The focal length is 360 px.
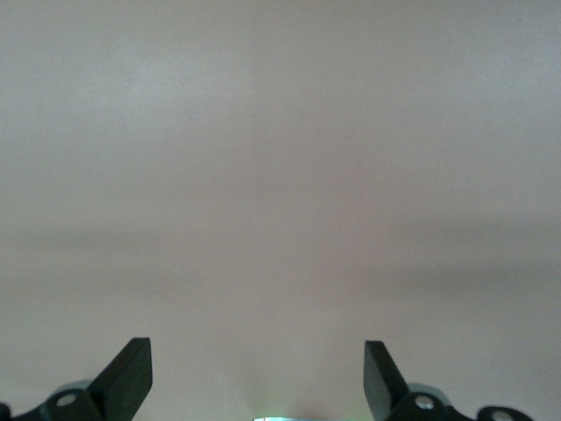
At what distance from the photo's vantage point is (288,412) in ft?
2.180

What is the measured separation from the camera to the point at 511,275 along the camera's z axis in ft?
1.871

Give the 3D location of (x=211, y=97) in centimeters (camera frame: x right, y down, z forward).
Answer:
(-10.7, -17.4, 56.5)

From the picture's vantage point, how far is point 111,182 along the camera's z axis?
0.609 meters

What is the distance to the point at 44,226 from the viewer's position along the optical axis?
2.093 feet

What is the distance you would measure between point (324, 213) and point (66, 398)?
0.498m

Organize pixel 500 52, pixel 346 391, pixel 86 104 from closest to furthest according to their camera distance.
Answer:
pixel 500 52
pixel 86 104
pixel 346 391

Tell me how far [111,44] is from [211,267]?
0.388m

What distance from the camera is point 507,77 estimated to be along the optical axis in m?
0.516

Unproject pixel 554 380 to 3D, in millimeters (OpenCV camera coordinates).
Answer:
(462, 286, 596)

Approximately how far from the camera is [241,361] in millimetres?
653

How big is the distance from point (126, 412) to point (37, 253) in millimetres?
648

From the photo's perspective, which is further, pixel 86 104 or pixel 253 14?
pixel 86 104

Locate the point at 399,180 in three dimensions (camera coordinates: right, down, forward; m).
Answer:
(0.184, -0.046, 0.561)

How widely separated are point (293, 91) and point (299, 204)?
0.574 feet

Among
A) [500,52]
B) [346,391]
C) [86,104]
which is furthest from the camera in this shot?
[346,391]

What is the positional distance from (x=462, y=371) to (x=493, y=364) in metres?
0.053

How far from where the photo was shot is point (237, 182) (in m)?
0.588

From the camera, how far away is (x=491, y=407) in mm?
99

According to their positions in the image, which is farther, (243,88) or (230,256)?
(230,256)

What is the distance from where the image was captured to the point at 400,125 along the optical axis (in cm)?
54.5

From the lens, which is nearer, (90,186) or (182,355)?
(90,186)

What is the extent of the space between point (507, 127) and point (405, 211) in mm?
191
